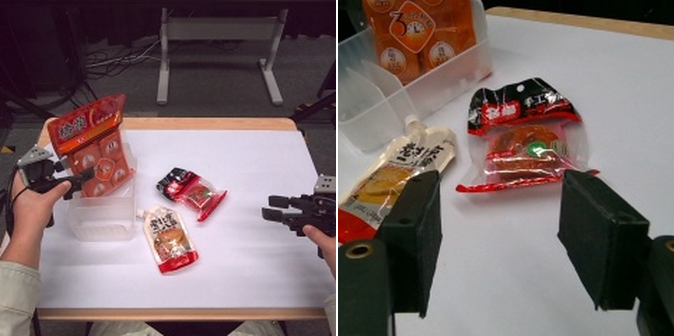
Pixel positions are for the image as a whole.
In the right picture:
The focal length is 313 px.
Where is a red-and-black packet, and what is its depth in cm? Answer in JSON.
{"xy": [526, 135], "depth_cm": 28.3}
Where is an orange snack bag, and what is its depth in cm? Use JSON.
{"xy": [419, 33], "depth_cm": 40.6}
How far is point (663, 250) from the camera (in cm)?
6.7
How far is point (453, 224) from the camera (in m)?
0.260
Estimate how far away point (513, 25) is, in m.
0.546
